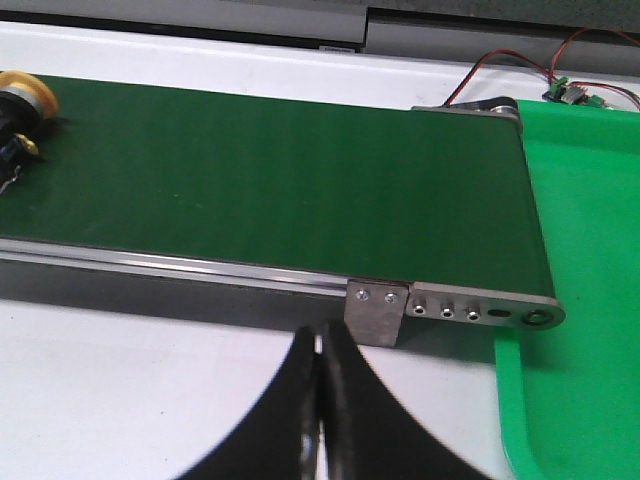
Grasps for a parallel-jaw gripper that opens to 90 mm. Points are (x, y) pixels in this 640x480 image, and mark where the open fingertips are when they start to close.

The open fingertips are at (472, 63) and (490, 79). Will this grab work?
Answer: Yes

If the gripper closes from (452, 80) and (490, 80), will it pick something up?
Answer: Yes

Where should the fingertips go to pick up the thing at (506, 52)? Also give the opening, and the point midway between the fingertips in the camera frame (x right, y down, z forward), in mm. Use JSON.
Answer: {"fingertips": [[471, 62], [494, 78]], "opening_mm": 32, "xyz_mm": [167, -159, 499]}

